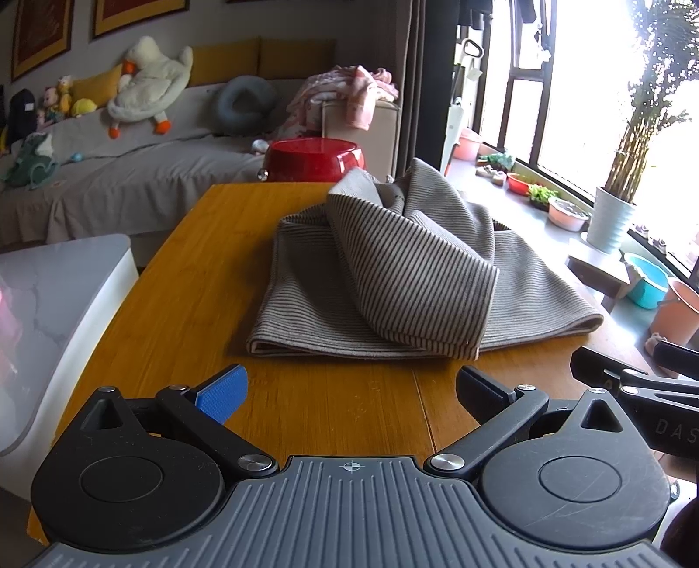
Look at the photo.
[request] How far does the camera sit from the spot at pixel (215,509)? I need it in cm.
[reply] 4.6
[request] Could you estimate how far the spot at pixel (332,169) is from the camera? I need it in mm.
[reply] 694
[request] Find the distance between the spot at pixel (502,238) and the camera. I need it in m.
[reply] 0.391
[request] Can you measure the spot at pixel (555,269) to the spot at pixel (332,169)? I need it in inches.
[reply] 20.0
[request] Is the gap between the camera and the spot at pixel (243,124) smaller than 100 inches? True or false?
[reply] true
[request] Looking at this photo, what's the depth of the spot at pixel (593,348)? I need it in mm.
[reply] 258
